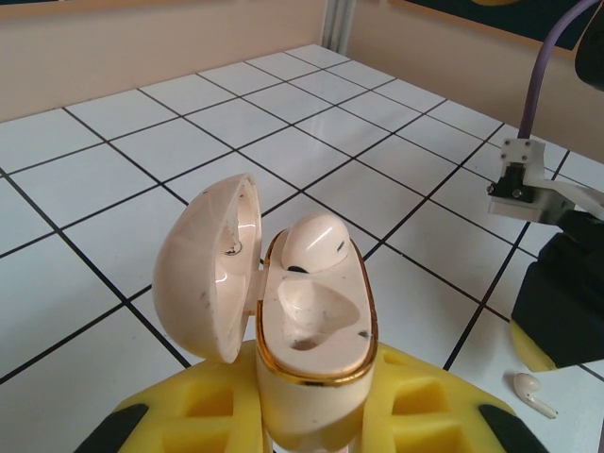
Determine the 3D coordinates of the seated earbud in the camera frame, defined as x right, y down, z forward, and express them in millimetres.
Answer: (2, 3, 81)
